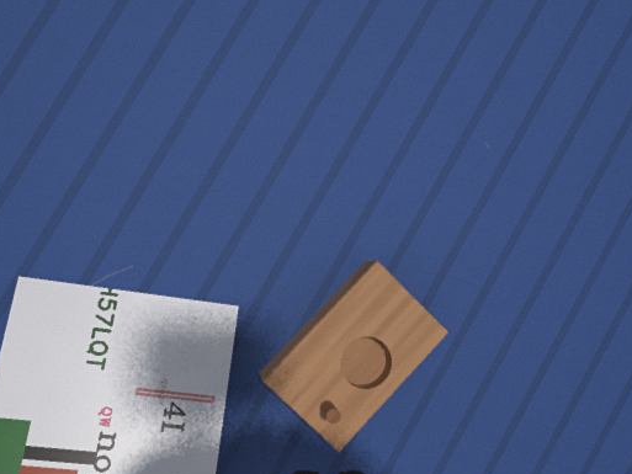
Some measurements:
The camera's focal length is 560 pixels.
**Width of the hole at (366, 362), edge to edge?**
0.02 m

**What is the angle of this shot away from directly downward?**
10°

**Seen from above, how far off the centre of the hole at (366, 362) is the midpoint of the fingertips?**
0.03 m

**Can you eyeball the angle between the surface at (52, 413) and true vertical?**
75°

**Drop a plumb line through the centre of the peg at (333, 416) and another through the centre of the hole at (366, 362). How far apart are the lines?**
0.02 m

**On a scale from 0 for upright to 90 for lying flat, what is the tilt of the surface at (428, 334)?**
90°

